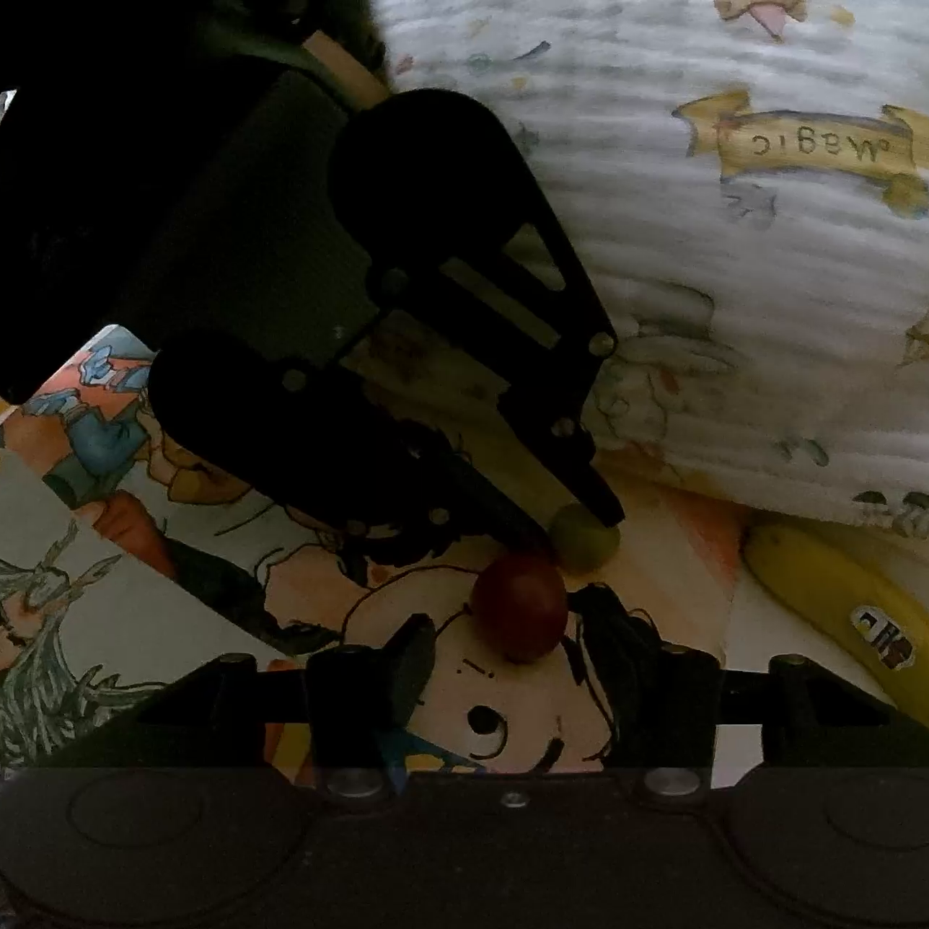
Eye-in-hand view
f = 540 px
Question: Check whether the red apple measures more than 4.6 cm from side to side.
Answer: no

